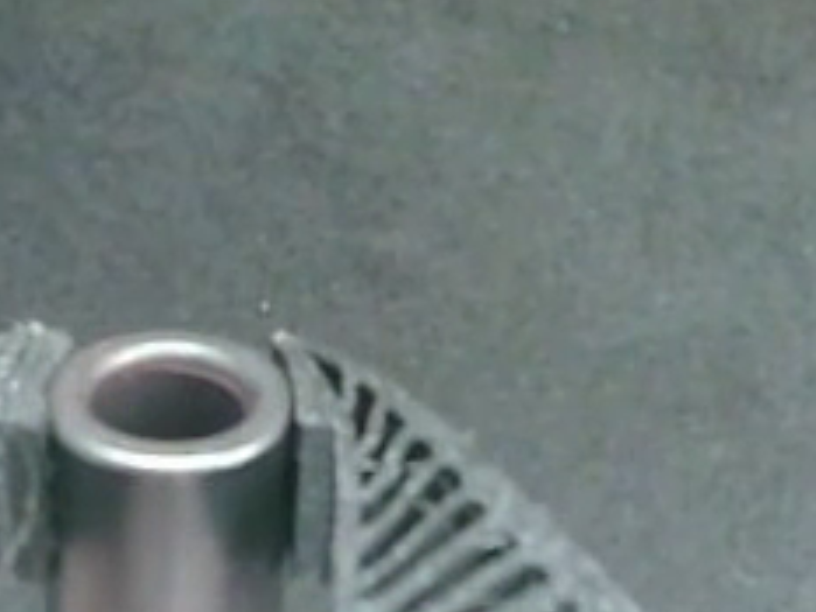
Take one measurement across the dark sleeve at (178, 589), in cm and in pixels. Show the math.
Real size: about 1.9 cm
Edges: (47, 589), (285, 589)
Size in the image = 285 - 47 = 238 px
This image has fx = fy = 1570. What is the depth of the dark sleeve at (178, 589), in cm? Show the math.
Depth = focal length * real size / size in the image = 1570 * 1.9 / 238 = 12.5 cm
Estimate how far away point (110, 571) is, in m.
0.120
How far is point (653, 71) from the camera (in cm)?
24.0
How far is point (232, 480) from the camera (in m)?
0.117
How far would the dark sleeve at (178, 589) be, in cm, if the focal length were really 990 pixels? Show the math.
Depth = focal length * real size / size in the image = 990 * 1.9 / 238 = 7.9 cm
